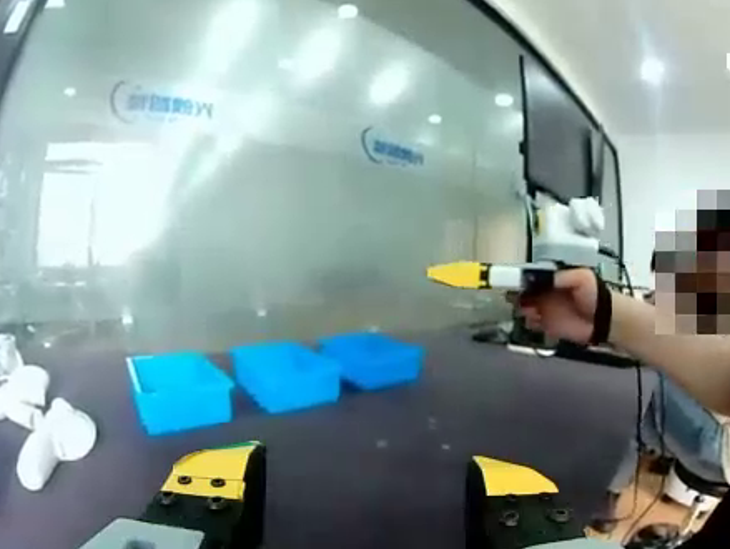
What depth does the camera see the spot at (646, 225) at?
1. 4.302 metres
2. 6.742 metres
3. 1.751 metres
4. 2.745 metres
4

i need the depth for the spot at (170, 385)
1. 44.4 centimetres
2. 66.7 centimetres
1

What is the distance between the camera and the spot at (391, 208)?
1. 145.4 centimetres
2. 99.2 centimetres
2

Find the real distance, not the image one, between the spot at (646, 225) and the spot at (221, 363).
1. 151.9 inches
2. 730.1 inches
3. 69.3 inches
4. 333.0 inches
1

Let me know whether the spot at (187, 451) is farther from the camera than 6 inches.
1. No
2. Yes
2

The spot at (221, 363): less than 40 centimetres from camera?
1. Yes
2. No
2

